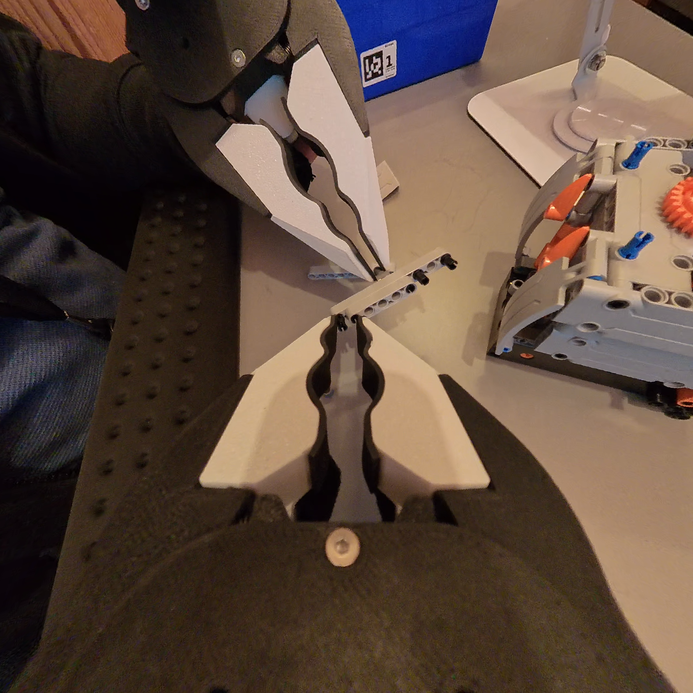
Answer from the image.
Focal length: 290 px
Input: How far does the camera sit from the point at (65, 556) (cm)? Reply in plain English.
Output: The point at (65, 556) sits 15.9 cm from the camera.
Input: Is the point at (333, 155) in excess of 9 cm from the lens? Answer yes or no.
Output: Yes
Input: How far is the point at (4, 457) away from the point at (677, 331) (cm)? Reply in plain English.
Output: A straight line from the point at (4, 457) to the point at (677, 331) would be 34.7 cm long.
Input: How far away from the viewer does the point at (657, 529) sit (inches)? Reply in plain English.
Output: From where the picture was taken, the point at (657, 529) is about 5.7 in away.
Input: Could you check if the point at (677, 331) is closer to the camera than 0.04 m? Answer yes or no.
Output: No
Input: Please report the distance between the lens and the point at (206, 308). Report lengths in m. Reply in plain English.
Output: In this image, the depth of the point at (206, 308) is roughly 0.221 m.
